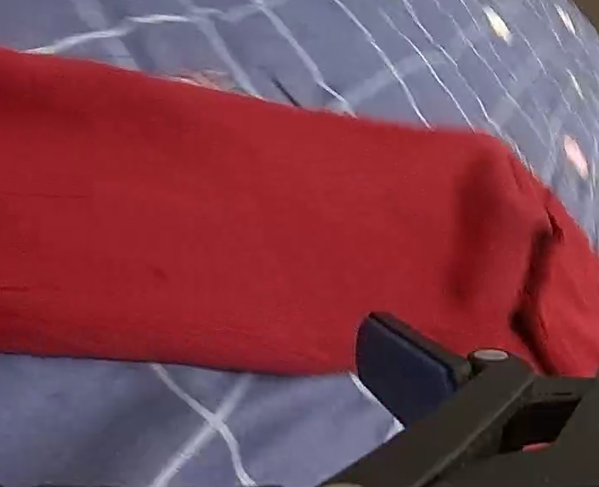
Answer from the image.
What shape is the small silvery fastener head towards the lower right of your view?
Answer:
It is round, looking like an oval from this angle.
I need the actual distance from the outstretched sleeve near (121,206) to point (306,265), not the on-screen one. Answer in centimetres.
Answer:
Roughly 7.9 centimetres.
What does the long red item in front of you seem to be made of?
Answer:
It seems to be made of soft fabric.
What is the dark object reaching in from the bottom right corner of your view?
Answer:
It is part of a gripper, with a dark blue pad at its tip.
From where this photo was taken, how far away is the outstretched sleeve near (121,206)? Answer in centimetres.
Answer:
Roughly 18.7 centimetres.
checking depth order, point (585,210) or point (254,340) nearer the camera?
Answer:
Point (254,340).
